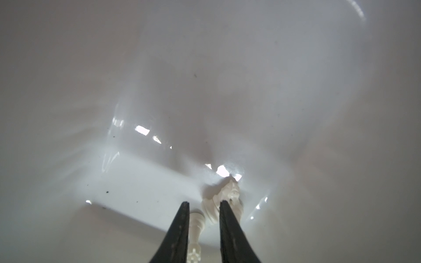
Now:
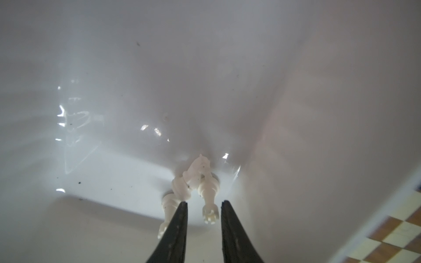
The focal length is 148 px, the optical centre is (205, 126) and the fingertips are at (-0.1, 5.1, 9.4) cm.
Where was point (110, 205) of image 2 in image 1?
[131, 217]
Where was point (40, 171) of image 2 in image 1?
[74, 178]
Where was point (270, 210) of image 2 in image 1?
[298, 240]
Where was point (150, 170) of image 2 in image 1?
[179, 188]
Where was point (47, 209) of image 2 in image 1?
[72, 216]
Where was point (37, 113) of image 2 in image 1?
[90, 125]
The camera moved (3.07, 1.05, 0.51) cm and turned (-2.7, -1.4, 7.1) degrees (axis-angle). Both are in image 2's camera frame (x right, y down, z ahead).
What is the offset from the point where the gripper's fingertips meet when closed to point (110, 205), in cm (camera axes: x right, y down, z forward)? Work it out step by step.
Same point in image 1: (131, 217)
Lens distortion: small
Corrected for the turn = (131, 217) rotated by (2.7, 1.4, -7.1) degrees = (148, 215)
Disparity in x = 148 - 110 = 38 px
Pixels from centre = 148 - 205 = -57 px
Depth = (focal length · move right - pixels from centre · move ahead) / disparity = (148 · 3.07 - (-57) · 0.51) / 38 = (454.36 - (-29.07)) / 38 = 483.43 / 38 = 12.7 cm
Right of the camera ≈ -8.1 cm
Down from the camera ≈ 6.4 cm
From the fingertips = (right, down, depth) - fingertips = (-8.1, 6.4, 12.7) - (-0.1, 5.1, 9.4) = (-8.0, 1.3, 3.3) cm
Between the fingers? no
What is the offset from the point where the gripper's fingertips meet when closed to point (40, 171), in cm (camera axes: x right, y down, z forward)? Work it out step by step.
Same point in image 1: (74, 178)
Lens distortion: small
Corrected for the turn = (74, 178) rotated by (2.7, 1.4, -7.1) degrees = (89, 184)
Disparity in x = 89 - 40 = 49 px
Pixels from centre = 89 - 205 = -116 px
Depth = (focal length · move right - pixels from centre · move ahead) / disparity = (148 · 3.07 - (-116) · 0.51) / 49 = (454.36 - (-59.16)) / 49 = 513.52 / 49 = 10.5 cm
Right of the camera ≈ -11.7 cm
Down from the camera ≈ 3.0 cm
From the fingertips = (right, down, depth) - fingertips = (-11.7, 3.0, 10.5) - (-0.1, 5.1, 9.4) = (-11.6, -2.1, 1.1) cm
Between the fingers? no
